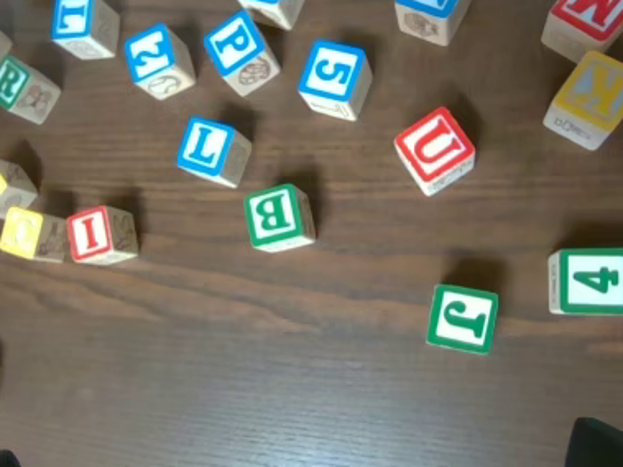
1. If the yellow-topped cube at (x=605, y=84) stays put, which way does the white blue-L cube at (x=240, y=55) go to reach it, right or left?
Right.
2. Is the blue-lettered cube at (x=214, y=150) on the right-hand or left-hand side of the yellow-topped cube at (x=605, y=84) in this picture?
Left.
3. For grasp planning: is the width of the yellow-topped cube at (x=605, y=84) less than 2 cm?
No.
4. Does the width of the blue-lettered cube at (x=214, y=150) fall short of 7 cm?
Yes.
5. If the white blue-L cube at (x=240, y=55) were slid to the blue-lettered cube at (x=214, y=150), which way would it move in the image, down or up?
Down.
